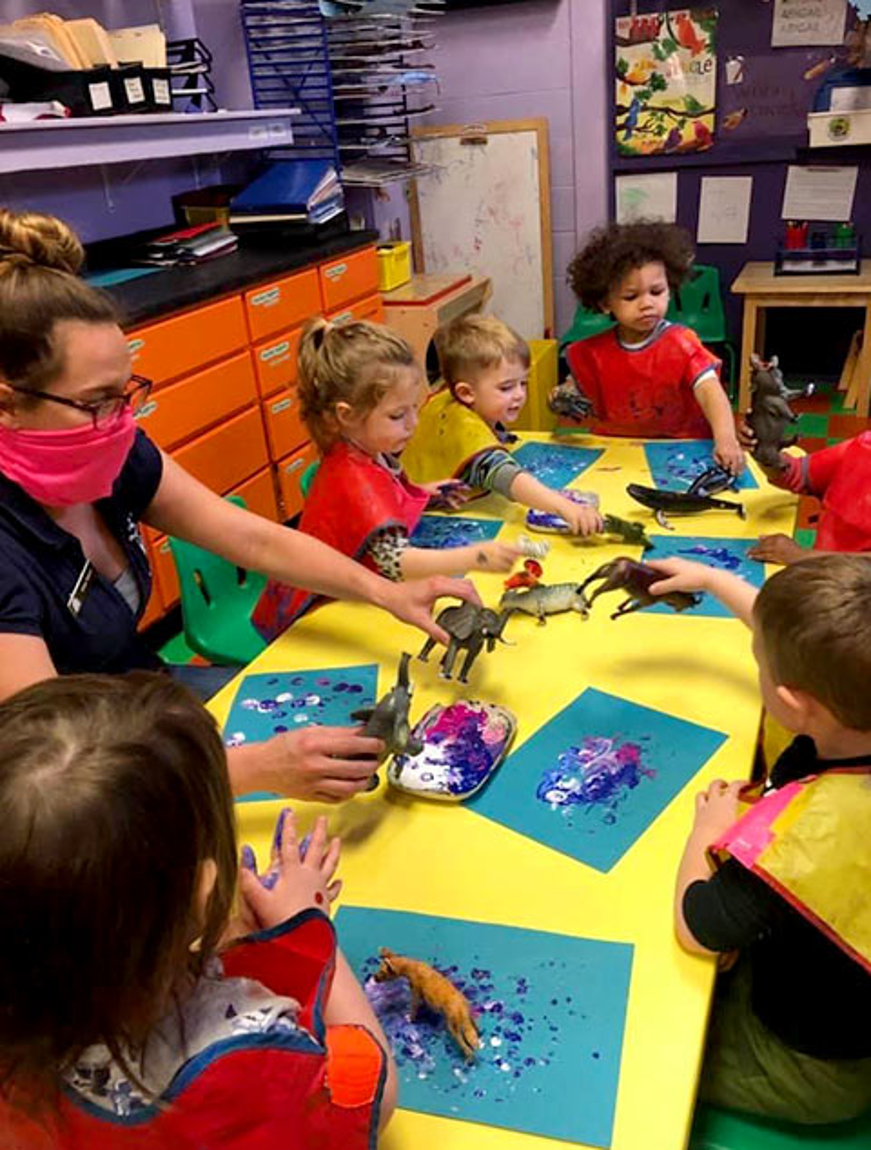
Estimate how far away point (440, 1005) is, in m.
0.818
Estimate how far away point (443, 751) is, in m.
1.152
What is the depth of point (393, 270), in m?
4.031
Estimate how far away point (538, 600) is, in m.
1.463
